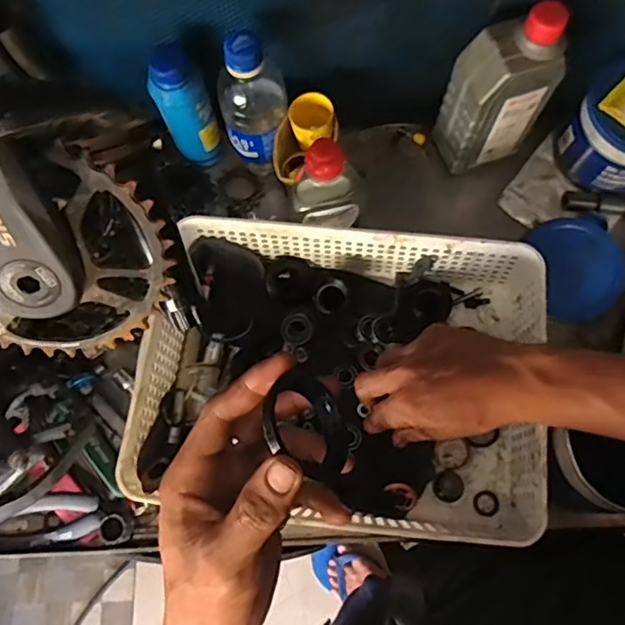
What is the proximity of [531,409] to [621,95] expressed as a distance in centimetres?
31.5

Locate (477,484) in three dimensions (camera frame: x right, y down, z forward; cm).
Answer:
(14.6, 15.2, 51.0)

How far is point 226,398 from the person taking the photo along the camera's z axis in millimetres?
311

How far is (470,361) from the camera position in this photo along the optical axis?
0.44 m

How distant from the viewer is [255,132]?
52.5cm

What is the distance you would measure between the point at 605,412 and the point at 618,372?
2.9 cm

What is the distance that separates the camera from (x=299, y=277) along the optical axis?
0.56m

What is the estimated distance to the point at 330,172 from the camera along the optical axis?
45.9cm

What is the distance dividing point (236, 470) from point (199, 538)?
49 millimetres

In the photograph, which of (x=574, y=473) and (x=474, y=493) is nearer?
(x=574, y=473)

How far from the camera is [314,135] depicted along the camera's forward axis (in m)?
0.53

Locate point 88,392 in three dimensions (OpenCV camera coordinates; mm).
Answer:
(-209, 75, 539)

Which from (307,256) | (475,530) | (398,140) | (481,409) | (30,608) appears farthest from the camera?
(30,608)

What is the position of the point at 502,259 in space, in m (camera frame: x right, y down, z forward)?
(0.172, -0.048, 0.517)

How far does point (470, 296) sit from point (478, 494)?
0.18m

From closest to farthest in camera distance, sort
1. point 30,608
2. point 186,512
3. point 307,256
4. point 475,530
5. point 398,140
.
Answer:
point 186,512 → point 475,530 → point 307,256 → point 398,140 → point 30,608

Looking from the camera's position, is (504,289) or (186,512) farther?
(504,289)

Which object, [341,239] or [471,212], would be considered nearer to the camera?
[341,239]

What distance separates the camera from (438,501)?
503 millimetres

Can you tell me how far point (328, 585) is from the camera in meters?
1.25

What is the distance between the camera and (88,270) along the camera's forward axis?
0.31 meters

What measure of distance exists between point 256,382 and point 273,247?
0.26 metres
